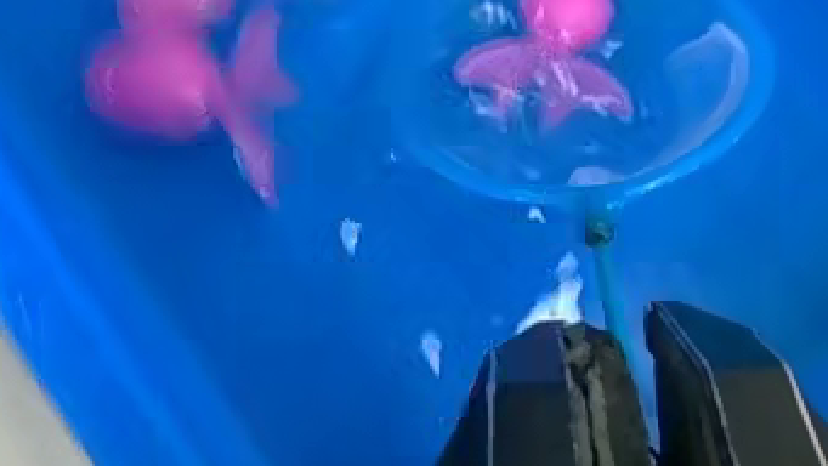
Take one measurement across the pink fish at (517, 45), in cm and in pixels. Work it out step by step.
True span ≈ 2.9 cm
Edge pixels: (461, 56), (604, 30)
Span in pixels = √((604 - 461)² + (56 - 30)²) = 145 px
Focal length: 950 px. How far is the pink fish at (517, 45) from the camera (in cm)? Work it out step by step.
Distance from the camera = focal length × true span / span in pixels = 950 × 2.9 / 145 = 19.0 cm
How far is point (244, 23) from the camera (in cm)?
18.3
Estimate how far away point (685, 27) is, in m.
0.202
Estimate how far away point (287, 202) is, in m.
0.178
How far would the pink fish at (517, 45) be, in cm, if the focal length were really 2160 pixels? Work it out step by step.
Distance from the camera = focal length × true span / span in pixels = 2160 × 2.9 / 145 = 43.2 cm
